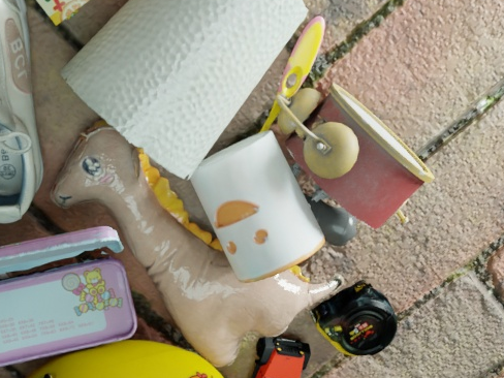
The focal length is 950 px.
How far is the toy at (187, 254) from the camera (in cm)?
85.2
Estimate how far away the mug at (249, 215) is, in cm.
79.9
